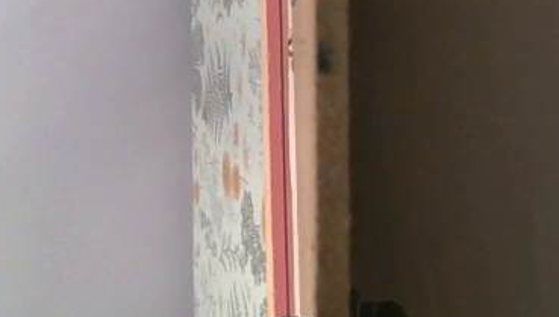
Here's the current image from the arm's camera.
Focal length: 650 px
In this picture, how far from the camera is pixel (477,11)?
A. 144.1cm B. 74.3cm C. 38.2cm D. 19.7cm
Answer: D
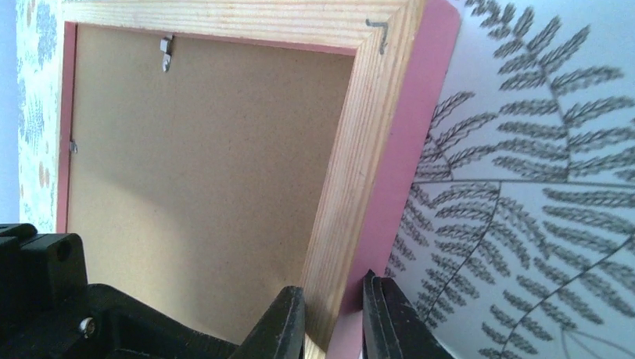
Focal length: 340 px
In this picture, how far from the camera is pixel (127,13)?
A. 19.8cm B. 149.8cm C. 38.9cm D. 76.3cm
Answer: A
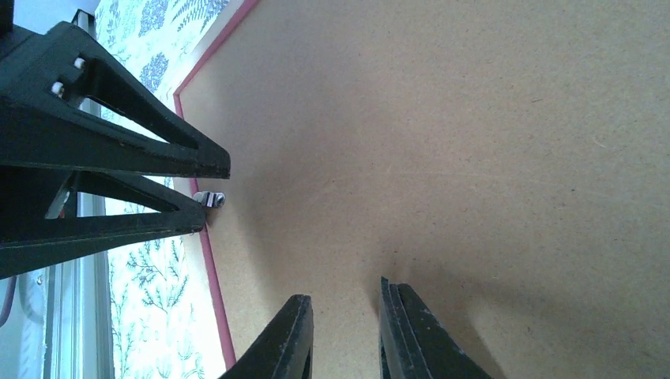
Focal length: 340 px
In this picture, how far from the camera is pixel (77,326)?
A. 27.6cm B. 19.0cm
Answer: A
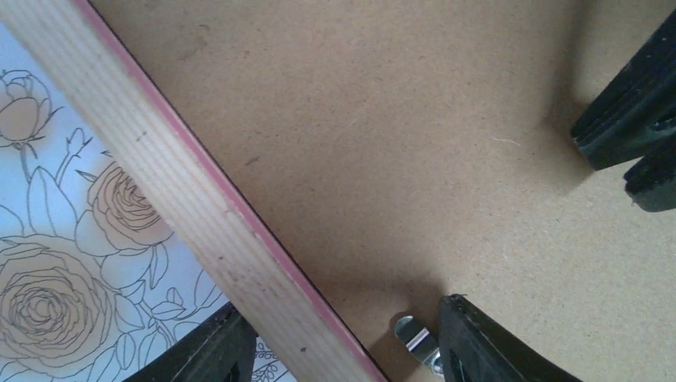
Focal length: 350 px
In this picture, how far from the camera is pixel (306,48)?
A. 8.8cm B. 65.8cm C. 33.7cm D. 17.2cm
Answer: A
